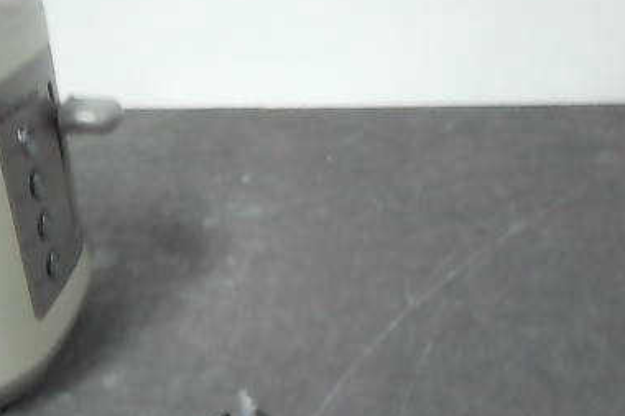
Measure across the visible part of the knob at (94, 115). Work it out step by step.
Actual span ~ 3.0 cm
Opposite edges: (59, 113), (122, 117)
Apparent span = sqrt((122 - 59)**2 + (117 - 113)**2) = 63 px
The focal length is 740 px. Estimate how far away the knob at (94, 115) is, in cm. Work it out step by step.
Distance from the camera = focal length * actual span / apparent span = 740 * 3.0 / 63 = 35.2 cm
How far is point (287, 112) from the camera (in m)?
0.75
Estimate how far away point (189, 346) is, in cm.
40.3
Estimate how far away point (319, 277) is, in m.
0.46
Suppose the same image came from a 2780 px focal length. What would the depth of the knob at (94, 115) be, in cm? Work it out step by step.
Distance from the camera = focal length * actual span / apparent span = 2780 * 3.0 / 63 = 132.4 cm
